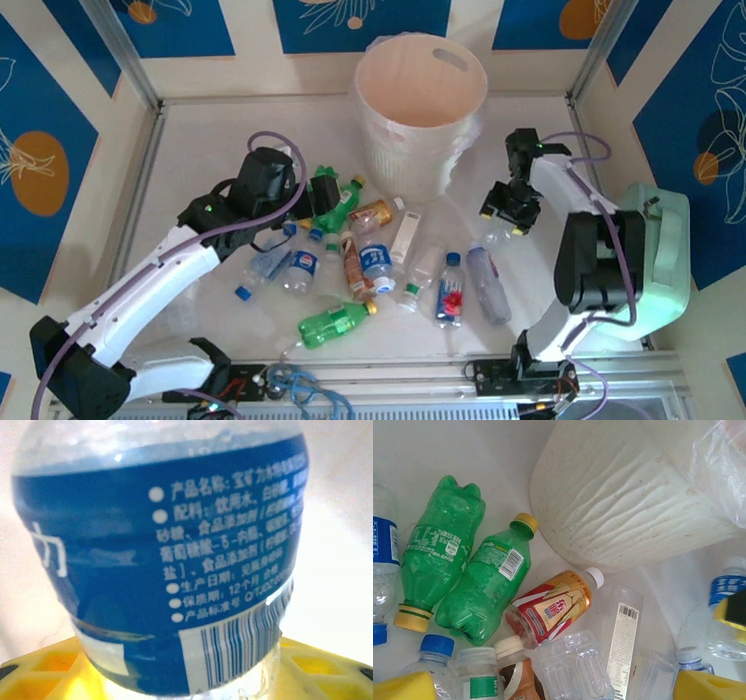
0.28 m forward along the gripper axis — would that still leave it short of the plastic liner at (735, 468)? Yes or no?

no

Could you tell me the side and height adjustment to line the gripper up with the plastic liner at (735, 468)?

right: 0.113 m, up: 0.065 m

